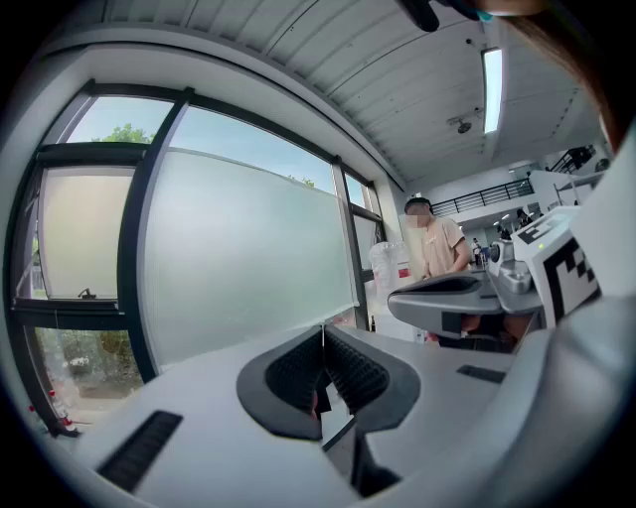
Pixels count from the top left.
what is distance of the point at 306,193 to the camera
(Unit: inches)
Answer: 53 inches.
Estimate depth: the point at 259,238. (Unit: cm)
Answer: 95 centimetres.
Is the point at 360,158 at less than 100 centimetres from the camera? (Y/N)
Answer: N.
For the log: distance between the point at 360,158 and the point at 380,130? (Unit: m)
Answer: 0.52 metres.
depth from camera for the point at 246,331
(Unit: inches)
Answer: 30 inches.
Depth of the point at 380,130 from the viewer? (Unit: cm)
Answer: 164 centimetres.
